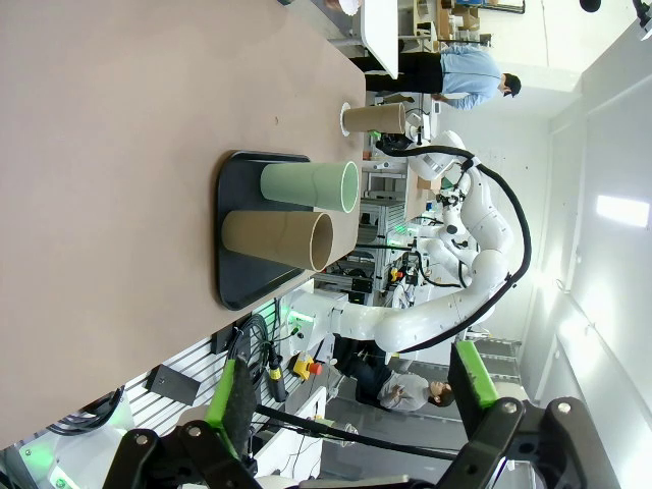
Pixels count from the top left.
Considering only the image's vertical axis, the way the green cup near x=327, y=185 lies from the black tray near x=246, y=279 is up.
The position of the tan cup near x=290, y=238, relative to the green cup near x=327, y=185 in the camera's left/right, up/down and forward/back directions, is 0.051 meters left, 0.087 meters down and 0.080 meters back.
